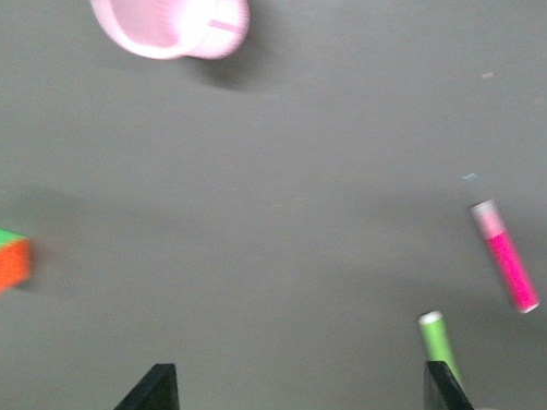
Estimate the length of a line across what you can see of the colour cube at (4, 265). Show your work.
Physical span ~ 7.4 cm
Endpoints: (4, 230), (4, 291)
Span in pixels = 291 - 230 = 61 px
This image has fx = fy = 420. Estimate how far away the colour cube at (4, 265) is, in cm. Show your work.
Distance from the camera = focal length * physical span / span in pixels = 420 * 7.4 / 61 = 51.0 cm
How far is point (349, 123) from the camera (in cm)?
42.2
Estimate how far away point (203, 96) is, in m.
0.432
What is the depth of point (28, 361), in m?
0.590
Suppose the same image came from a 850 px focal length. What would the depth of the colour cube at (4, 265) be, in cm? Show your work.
Distance from the camera = focal length * physical span / span in pixels = 850 * 7.4 / 61 = 103.1 cm
